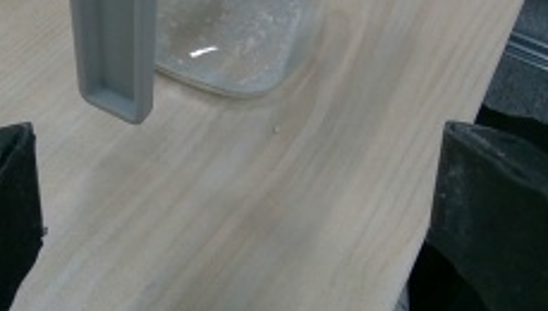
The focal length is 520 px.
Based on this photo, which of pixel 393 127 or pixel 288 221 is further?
pixel 393 127

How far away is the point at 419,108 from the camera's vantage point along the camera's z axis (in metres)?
0.20

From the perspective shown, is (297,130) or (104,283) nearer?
(104,283)

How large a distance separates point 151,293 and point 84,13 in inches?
2.99

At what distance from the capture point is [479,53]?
0.22 m

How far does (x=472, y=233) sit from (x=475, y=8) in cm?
17.2

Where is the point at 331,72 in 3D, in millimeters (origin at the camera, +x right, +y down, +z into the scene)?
(21, -31, 199)

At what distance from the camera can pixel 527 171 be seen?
0.264 feet

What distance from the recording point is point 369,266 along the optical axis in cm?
15.7

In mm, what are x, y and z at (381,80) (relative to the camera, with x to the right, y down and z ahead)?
(39, -29, 201)

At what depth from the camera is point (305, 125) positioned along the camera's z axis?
0.18 m

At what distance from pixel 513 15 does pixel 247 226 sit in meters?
0.16

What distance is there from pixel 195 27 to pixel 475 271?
0.352 ft

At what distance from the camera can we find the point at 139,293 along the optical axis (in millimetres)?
140

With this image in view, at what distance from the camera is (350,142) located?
18.1 centimetres

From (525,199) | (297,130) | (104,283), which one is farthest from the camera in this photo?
(297,130)

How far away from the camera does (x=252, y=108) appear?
18.3 cm

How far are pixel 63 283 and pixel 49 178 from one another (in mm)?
34

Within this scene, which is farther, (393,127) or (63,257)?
(393,127)

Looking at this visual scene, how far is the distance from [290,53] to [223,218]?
0.06 m

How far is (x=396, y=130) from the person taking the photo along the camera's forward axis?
0.617 ft

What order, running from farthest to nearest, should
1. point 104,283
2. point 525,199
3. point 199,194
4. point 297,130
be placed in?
point 297,130 → point 199,194 → point 104,283 → point 525,199

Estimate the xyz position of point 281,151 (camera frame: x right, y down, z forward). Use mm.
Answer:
(2, -1, 174)
